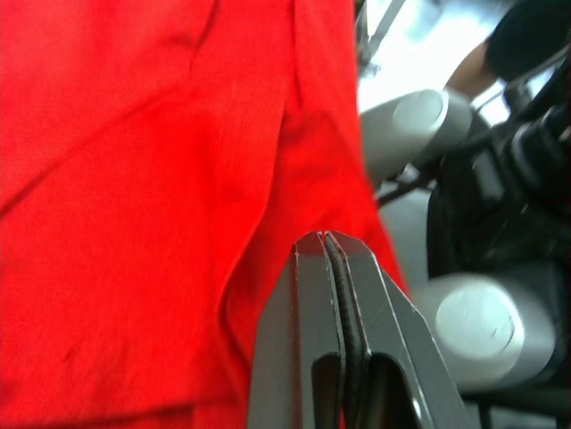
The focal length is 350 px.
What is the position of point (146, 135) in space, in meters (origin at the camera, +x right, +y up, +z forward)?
(-0.047, 0.027, 0.120)

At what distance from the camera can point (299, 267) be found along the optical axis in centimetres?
7.3

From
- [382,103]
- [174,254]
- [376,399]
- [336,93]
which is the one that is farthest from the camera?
[382,103]

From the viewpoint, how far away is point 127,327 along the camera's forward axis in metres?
0.093

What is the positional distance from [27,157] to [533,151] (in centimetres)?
31.2

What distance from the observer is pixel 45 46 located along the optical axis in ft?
0.415

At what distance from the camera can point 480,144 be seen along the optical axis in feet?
1.043

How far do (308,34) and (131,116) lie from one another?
91 millimetres

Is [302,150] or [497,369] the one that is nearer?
[302,150]

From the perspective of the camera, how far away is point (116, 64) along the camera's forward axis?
12.9 centimetres

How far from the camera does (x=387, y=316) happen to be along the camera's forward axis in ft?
0.211

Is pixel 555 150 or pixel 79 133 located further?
pixel 555 150

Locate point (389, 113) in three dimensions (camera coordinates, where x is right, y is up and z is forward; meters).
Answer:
(0.113, 0.109, 0.381)

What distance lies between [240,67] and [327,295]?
4.44 inches

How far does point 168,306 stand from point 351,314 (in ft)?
0.179

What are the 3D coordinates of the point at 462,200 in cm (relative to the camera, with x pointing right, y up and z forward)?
(16.2, 1.2, 31.9)

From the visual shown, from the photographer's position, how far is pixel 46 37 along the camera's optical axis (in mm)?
128

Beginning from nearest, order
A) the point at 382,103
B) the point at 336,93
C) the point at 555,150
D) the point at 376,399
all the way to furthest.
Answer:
1. the point at 376,399
2. the point at 336,93
3. the point at 555,150
4. the point at 382,103

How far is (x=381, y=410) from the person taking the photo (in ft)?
0.202

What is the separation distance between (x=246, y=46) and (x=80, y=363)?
0.133 meters

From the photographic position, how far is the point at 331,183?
122 millimetres

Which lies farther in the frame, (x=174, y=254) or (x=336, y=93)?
(x=336, y=93)
